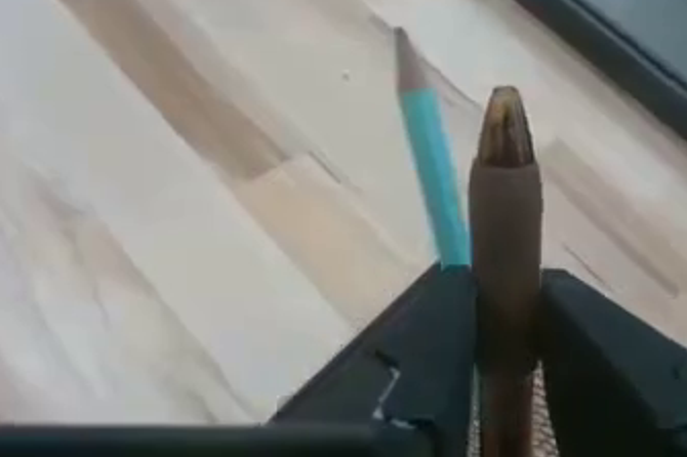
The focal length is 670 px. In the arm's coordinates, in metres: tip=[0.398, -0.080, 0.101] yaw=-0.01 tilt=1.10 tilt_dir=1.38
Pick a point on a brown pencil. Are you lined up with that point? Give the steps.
Brown pencil: pixel (501, 195)
Where the gripper would land if lowered vertically: (508, 290)
Offset right in the image ≈ -0.010 m
Offset up in the image ≈ 0.002 m
Image right, in the arm's axes = (cos(yaw), sin(yaw)) = (cos(-0.01), sin(-0.01)) = (1.000, -0.010)
Image up, in the arm's axes = (-sin(yaw), cos(yaw)) = (0.010, 1.000)
Move = offset right × image right + offset up × image up = -0.010 × (1.000, -0.010) + 0.002 × (0.010, 1.000) = (-0.010, 0.002) m
New position = tip + move = (0.398, -0.080) + (-0.010, 0.002) = (0.388, -0.078) m
Length of the move = √((-0.010)² + 0.002²) = 0.010 m
Lined up (within 0.02 m)? 0.010 < 0.02, so yes
